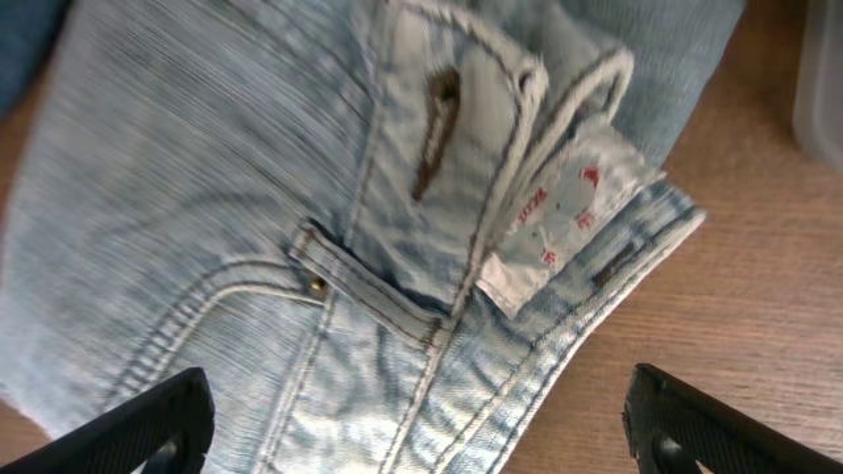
What side-to-side motion aligns the claw with the light denim at <215, 183> in inches? Tell me briefly.
Answer: Measured left/right from the fingertips, the light denim at <215, 183> sits 2.5 inches to the left.
What's the range from the camera to the light denim at <215, 183> in inches? Tell me briefly.
Answer: The distance between the lens and the light denim at <215, 183> is 5.1 inches.
